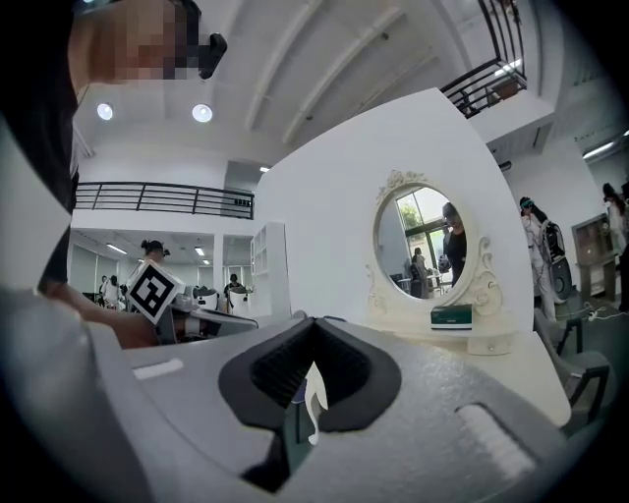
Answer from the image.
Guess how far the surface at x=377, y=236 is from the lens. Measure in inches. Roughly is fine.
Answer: It's roughly 32 inches from the lens.
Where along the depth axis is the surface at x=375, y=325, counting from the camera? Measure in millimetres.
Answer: 751 millimetres or so.
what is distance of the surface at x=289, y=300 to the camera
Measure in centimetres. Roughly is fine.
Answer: About 176 centimetres.
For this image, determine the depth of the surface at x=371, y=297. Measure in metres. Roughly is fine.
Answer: Estimated at 0.80 metres.
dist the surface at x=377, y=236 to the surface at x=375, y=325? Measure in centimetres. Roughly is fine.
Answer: I'd say 51 centimetres.
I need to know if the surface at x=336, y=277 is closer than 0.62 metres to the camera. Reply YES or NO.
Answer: NO
